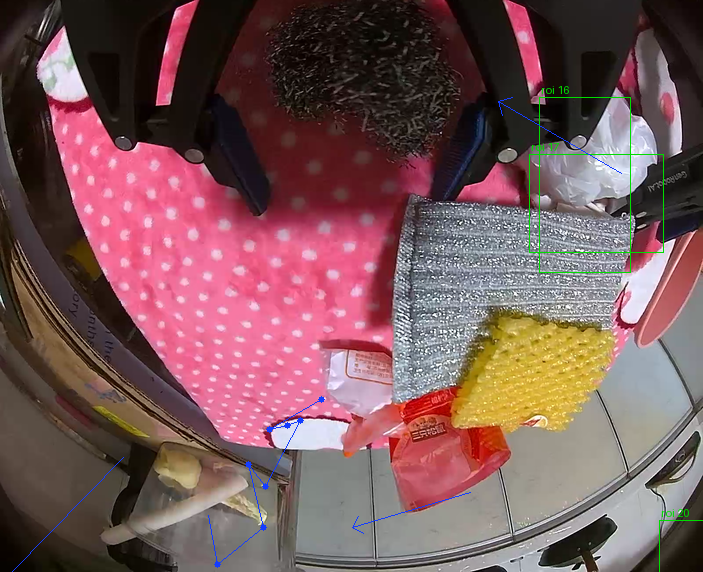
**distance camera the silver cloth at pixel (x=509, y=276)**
3.6 inches.

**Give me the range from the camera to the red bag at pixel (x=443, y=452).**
5.0 inches.

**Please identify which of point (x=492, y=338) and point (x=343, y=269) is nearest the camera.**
Point (x=492, y=338).

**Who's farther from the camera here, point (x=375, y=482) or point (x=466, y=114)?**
Point (x=375, y=482).

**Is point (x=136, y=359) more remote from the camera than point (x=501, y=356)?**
Yes.

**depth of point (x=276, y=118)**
3.7 inches.

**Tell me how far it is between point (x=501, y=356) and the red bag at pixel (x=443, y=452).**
3.1 inches.

